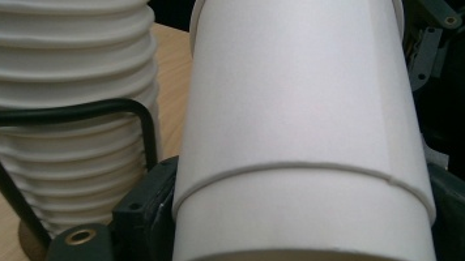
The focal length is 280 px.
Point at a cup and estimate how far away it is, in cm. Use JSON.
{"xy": [299, 142], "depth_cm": 5.7}
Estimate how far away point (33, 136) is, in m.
0.121
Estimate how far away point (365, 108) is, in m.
0.063
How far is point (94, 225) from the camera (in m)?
0.067
